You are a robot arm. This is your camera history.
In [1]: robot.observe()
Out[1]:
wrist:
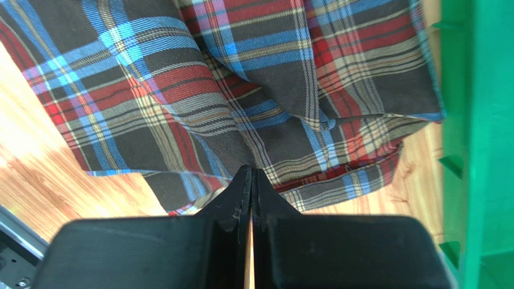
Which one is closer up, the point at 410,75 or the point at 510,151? The point at 410,75
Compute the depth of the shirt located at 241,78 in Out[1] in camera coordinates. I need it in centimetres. 20.6 cm
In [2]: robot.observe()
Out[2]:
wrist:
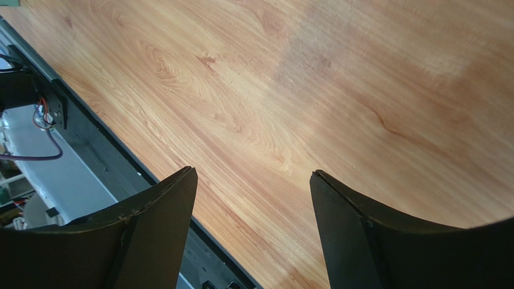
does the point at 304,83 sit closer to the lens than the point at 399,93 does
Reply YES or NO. NO
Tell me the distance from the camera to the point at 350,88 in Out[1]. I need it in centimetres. 20.8 cm
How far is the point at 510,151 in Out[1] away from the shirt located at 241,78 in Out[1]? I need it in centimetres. 26.3 cm
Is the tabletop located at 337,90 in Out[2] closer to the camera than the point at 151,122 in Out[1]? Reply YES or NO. YES
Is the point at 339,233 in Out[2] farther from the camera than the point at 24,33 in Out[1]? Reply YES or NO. NO
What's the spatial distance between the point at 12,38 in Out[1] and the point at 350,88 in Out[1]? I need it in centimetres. 26.1 cm
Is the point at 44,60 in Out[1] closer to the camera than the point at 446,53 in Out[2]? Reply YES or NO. NO
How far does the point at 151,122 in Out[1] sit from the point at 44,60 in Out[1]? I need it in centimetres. 9.1 cm
